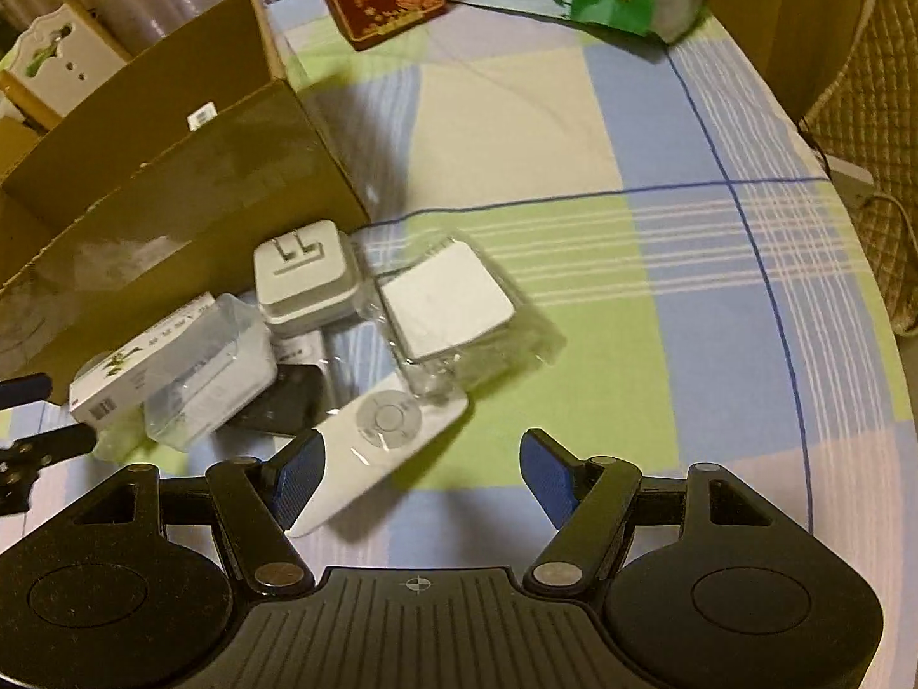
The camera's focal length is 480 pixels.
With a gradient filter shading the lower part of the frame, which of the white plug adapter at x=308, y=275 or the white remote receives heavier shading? the white remote
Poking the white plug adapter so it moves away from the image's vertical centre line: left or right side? right
